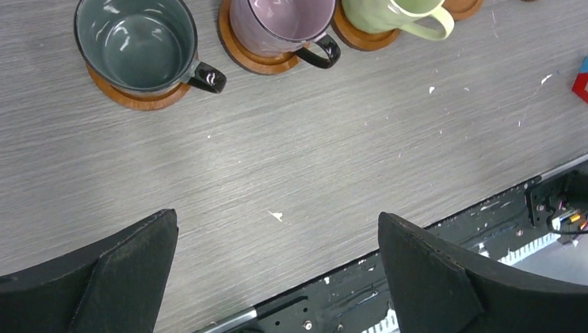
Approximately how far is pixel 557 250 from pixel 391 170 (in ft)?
1.307

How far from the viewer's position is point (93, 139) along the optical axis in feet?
1.127

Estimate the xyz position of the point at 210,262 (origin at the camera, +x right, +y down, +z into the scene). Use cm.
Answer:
(-10.0, 11.4, 40.0)

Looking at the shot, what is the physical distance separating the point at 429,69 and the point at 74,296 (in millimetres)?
503

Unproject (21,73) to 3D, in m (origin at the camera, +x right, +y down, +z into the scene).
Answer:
(-0.261, -0.089, 0.316)

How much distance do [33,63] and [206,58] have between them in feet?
0.541

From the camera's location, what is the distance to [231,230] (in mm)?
406

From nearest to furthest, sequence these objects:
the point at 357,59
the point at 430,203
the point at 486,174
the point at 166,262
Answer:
the point at 166,262 < the point at 357,59 < the point at 430,203 < the point at 486,174

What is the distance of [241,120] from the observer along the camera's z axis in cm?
39.7

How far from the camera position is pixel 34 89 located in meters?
0.321

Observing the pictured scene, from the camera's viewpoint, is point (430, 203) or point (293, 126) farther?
point (430, 203)

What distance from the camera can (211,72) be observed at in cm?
29.9

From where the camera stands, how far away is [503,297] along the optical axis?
0.066 m

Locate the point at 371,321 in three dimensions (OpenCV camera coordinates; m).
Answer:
(0.111, 0.223, 0.490)

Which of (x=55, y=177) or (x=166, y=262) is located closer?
(x=166, y=262)

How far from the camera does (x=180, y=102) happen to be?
0.371 m

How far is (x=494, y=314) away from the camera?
0.068 meters

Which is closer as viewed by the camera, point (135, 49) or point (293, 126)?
point (135, 49)

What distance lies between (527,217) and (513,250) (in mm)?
61

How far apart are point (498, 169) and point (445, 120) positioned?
0.136m

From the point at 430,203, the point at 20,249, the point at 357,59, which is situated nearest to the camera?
the point at 20,249

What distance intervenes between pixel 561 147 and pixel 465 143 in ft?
0.713

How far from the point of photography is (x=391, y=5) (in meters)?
0.348
